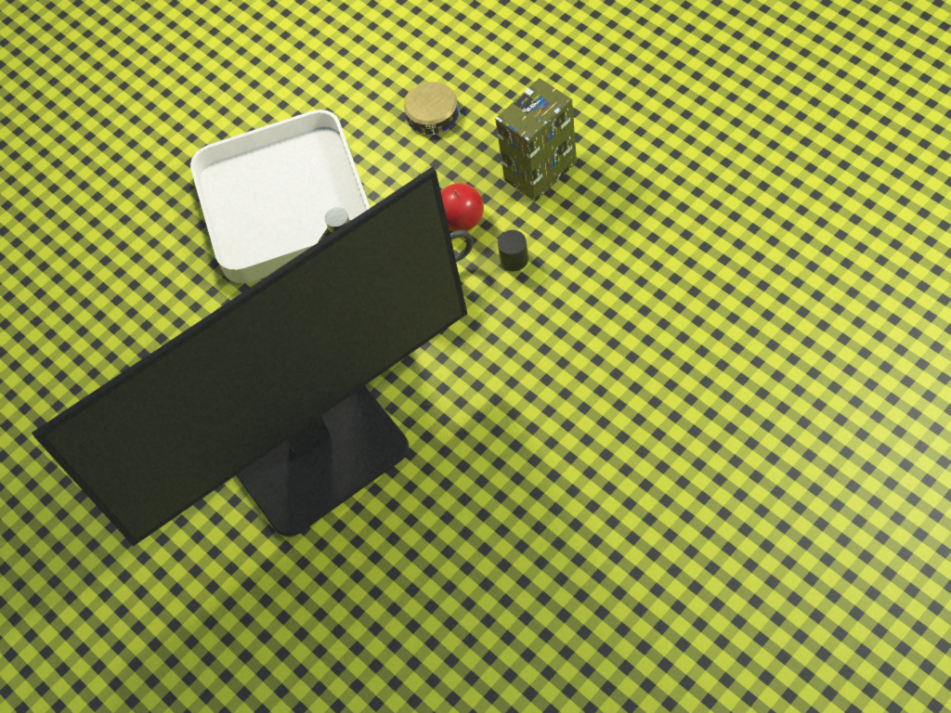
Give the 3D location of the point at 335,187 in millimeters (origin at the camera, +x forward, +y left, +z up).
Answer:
(2153, 217, 263)

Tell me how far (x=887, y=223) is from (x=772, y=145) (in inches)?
8.45

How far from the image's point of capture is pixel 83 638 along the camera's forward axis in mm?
1847

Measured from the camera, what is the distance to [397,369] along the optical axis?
6.533 feet

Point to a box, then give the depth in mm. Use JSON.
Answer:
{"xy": [537, 139], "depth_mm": 1988}

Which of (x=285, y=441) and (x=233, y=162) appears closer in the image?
(x=285, y=441)

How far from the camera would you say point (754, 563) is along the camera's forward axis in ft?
5.899

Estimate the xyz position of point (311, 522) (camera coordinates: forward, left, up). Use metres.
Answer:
(1.882, 0.223, -0.225)

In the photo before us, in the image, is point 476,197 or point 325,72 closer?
point 476,197

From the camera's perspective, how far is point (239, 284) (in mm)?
2089

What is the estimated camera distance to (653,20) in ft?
7.376

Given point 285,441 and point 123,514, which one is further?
point 285,441

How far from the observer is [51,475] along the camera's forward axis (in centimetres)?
196.8

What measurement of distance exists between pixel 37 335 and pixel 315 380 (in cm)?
54.5

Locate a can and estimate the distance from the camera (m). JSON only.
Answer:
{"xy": [431, 108], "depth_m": 2.166}

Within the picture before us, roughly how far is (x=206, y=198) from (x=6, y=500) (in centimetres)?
55.5

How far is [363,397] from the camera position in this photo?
6.441 feet

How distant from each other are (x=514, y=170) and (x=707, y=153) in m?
0.299

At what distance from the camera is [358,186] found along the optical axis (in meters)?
2.104
